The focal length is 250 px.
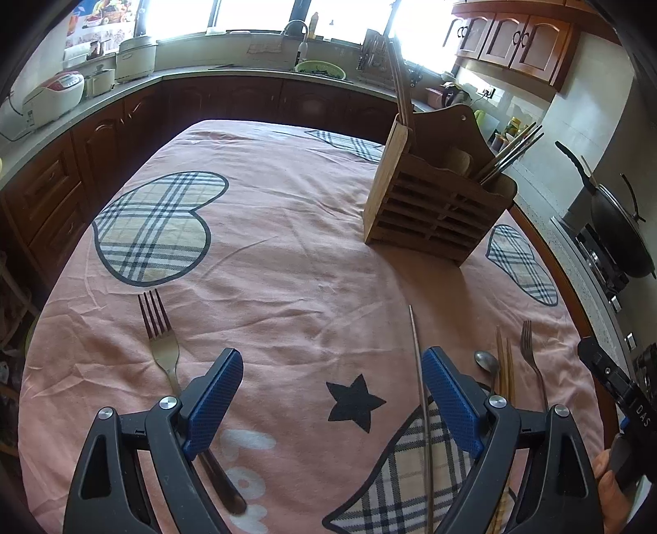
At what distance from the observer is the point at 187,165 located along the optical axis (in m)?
0.344

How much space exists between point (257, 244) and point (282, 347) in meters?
0.117

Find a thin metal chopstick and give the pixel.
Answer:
(417,362)

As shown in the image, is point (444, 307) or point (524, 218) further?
point (524, 218)

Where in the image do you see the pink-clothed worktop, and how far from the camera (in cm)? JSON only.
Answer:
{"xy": [288, 230], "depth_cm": 29.2}

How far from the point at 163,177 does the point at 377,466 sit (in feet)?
1.429

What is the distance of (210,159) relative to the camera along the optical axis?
0.366m

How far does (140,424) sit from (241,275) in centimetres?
18.7

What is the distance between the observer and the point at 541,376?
0.238 meters

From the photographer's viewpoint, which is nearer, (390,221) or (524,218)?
(390,221)

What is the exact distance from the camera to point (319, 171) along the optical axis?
0.401 metres

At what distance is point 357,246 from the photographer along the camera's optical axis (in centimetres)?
30.3

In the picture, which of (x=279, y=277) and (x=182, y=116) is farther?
(x=182, y=116)

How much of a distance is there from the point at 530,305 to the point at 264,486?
1.413 ft

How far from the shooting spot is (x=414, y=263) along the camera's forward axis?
311 mm

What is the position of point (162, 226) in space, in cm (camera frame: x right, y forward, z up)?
(-18.9, 25.0, 5.8)

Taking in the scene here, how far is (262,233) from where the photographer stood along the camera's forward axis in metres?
0.280

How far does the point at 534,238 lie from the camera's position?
516 millimetres

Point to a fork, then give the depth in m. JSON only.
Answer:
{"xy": [158, 329], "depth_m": 0.182}

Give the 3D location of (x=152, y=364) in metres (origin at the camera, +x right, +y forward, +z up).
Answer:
(-0.138, 0.163, -0.068)
